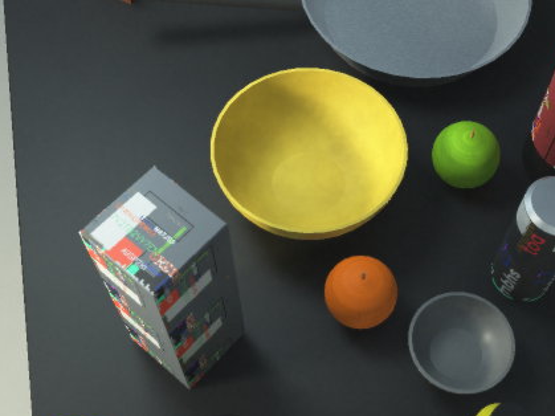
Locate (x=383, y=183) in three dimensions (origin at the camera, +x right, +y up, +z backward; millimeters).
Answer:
(97, 22, -746)

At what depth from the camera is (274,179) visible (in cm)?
78.1

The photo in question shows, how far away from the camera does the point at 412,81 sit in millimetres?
805

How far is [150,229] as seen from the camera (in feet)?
1.768

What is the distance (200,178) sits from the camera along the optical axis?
788 mm

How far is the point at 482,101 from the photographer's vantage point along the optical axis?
825 mm

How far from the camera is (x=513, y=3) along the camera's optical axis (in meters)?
0.855

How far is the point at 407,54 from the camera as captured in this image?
0.851 metres

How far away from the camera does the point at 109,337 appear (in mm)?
712
